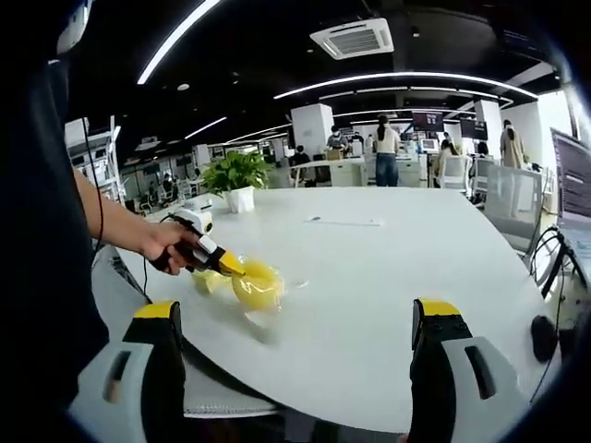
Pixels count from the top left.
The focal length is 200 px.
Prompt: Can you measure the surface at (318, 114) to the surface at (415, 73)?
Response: 288.5 centimetres

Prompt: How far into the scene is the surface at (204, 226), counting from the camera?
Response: 35.9 centimetres

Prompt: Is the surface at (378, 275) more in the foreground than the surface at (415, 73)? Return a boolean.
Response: True

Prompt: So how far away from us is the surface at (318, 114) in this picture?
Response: 476.2 centimetres

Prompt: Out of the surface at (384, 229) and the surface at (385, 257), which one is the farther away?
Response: The surface at (384, 229)

